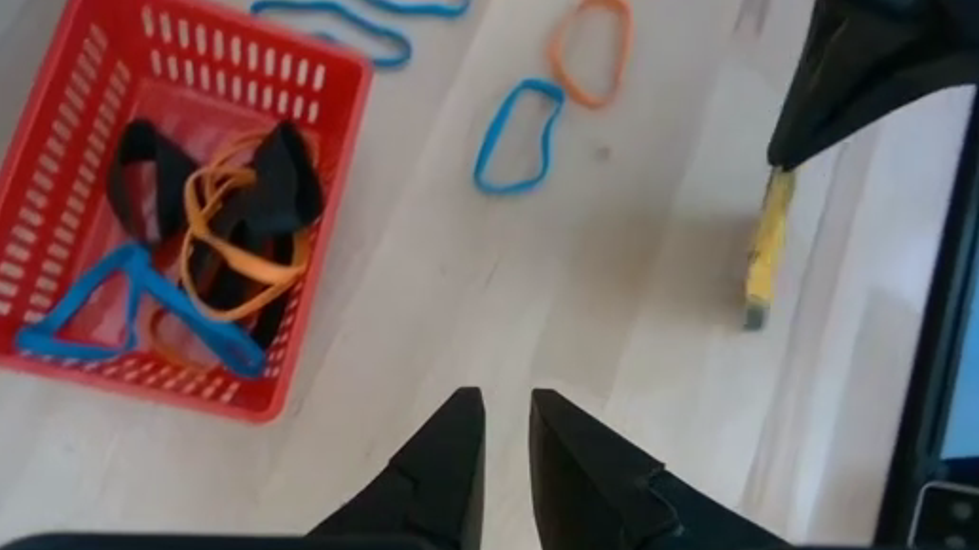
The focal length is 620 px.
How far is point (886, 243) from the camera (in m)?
0.386
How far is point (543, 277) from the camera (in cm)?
32.1
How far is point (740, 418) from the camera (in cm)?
34.0
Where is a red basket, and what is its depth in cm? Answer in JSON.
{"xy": [167, 57], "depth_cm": 26.8}
